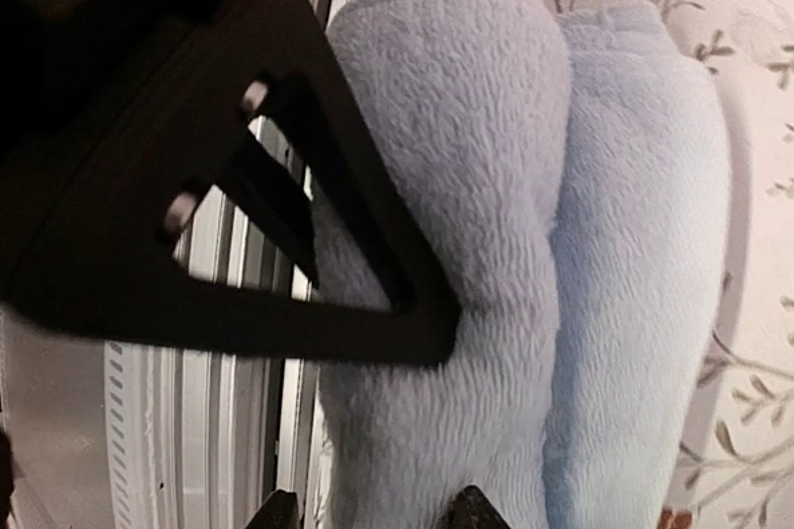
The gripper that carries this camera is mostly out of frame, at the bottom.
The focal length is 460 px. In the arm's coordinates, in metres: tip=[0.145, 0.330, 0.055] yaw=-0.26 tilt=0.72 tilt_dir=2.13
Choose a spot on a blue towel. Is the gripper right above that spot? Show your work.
Blue towel: at (643, 201)
Going straight down, the gripper lands at: (373, 509)
Error right in the image: about 0.056 m
Error up in the image: about 0.068 m
Image right, in the arm's axes = (cos(yaw), sin(yaw)) = (cos(-0.26), sin(-0.26)) = (0.966, -0.257)
Image up, in the arm's axes = (-sin(yaw), cos(yaw)) = (0.257, 0.966)
Move = error right * image right + error up * image up = 0.056 * (0.966, -0.257) + 0.068 * (0.257, 0.966) = (0.072, 0.051) m
Goal = tip + move = (0.145, 0.330) + (0.072, 0.051) = (0.217, 0.381) m
Length of the move = sqrt(0.072^2 + 0.051^2) = 0.088 m
Lined up (within 0.02 m)? 0.088 >= 0.02, so no
